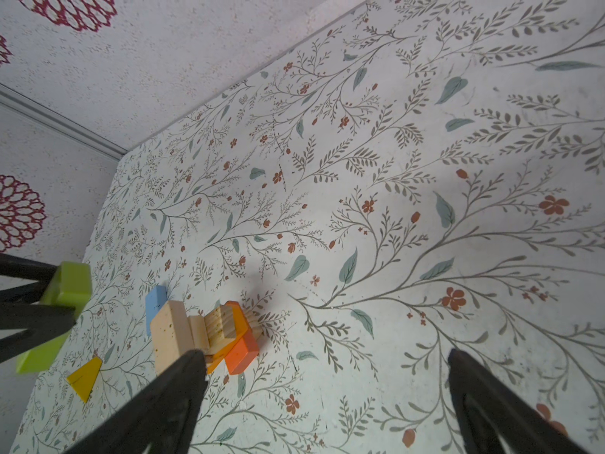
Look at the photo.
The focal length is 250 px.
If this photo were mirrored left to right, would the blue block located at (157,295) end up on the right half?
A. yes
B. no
A. yes
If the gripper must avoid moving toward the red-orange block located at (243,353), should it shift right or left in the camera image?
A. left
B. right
B. right
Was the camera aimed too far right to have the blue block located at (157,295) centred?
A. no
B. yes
B. yes
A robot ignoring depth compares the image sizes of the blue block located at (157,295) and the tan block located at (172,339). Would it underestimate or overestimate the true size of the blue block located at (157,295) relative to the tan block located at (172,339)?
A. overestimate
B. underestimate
B. underestimate
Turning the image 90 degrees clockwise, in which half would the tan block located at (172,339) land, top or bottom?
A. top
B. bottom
A. top
